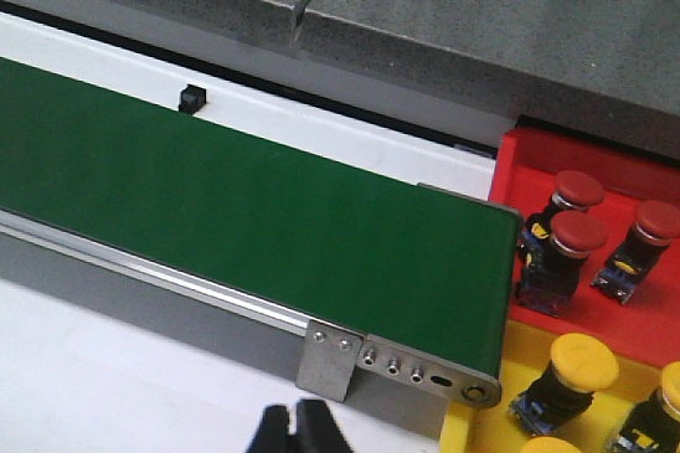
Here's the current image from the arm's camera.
1. Hey, how wide's the red button at (x=578, y=189)? In cm, please. Digits only.
3.5
2. How far does the camera sit from the red button at (x=578, y=189)? In cm, please. Digits only.
44.7
3. How long would a straight line from the red button at (x=578, y=189) to the red tray at (x=650, y=329) be? In cm, please. Digits only.
12.1
